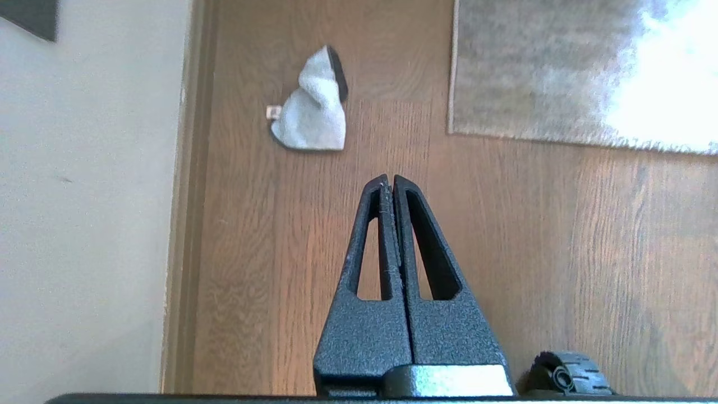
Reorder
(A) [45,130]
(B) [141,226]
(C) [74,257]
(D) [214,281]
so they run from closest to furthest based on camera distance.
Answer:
(A) [45,130], (C) [74,257], (B) [141,226], (D) [214,281]

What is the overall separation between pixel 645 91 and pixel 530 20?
0.23 m

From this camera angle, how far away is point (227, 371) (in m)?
0.61

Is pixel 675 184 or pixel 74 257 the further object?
pixel 675 184

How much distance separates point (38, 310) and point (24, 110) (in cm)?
16.6

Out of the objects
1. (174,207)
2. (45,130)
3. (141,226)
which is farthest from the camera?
(174,207)

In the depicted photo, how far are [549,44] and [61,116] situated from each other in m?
0.69

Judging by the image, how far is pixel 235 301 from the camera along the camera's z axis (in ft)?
2.02

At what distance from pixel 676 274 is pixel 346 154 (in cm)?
60.8

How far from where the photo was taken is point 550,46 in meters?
0.62

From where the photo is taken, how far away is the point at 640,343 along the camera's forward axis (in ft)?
2.06

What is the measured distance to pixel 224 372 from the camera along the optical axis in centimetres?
61.5

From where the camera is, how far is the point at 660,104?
2.034ft

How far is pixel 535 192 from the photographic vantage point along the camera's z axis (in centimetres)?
62.7

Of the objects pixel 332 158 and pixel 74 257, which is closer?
pixel 74 257

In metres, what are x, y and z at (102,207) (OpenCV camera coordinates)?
(-0.267, -0.001, 0.383)

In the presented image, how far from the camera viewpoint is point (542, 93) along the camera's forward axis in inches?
24.31

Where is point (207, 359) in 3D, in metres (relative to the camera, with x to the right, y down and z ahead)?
(-0.250, 0.254, 0.614)

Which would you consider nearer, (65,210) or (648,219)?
(65,210)

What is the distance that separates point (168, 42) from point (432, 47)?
40.7cm

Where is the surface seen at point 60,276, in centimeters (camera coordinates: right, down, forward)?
(-27.0, 6.2, 33.3)

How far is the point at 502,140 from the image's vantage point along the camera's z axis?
0.62m

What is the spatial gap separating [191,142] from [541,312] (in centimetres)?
63.7
